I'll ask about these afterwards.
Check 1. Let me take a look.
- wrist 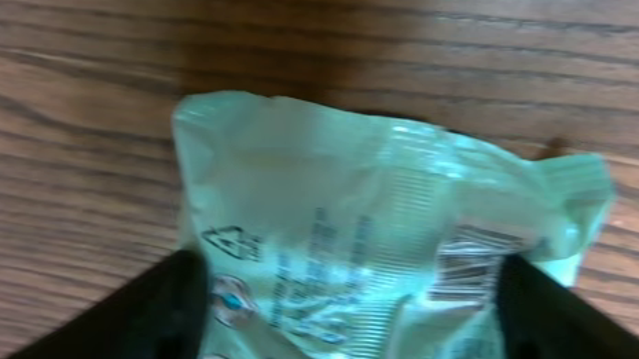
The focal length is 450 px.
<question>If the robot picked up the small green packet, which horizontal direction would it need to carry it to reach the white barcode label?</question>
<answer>right</answer>
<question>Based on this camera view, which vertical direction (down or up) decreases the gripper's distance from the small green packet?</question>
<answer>up</answer>
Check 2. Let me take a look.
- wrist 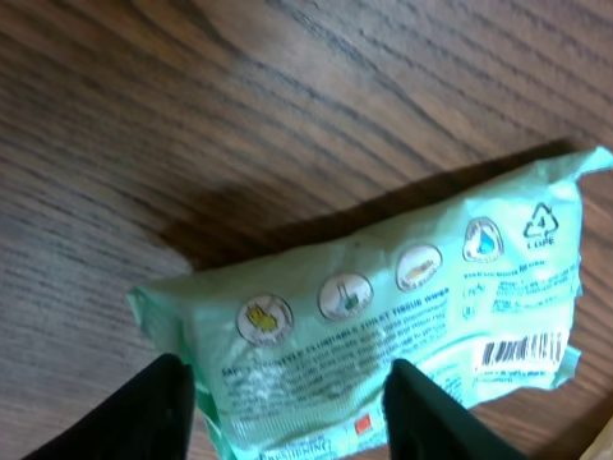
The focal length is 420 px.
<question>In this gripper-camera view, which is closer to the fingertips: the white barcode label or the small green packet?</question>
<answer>the small green packet</answer>
